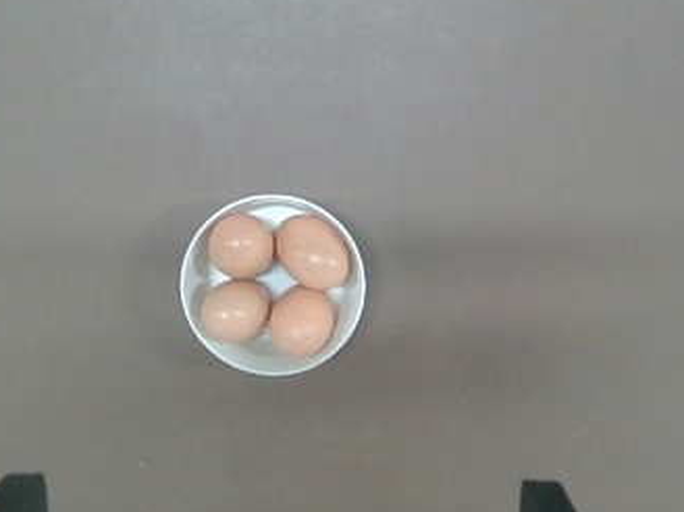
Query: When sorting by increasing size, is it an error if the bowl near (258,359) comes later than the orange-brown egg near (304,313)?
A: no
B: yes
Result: A: no
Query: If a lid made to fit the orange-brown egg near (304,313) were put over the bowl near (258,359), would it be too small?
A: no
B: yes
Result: B: yes
